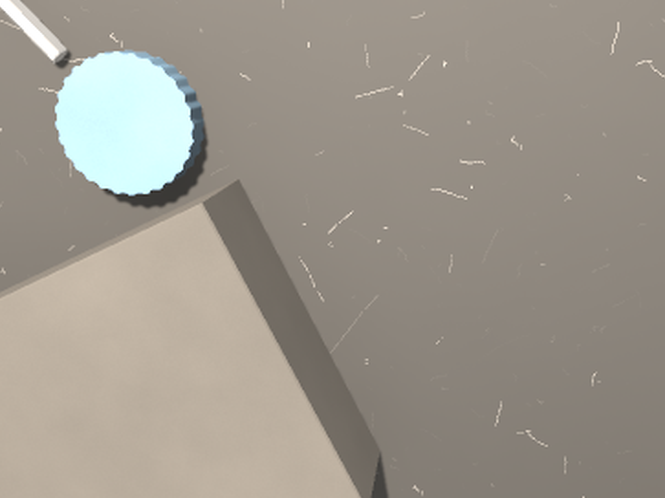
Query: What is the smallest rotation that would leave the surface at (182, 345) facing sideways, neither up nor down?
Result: 90 deg
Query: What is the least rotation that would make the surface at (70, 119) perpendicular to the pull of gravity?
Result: 0 deg
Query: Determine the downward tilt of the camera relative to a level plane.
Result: 74 deg
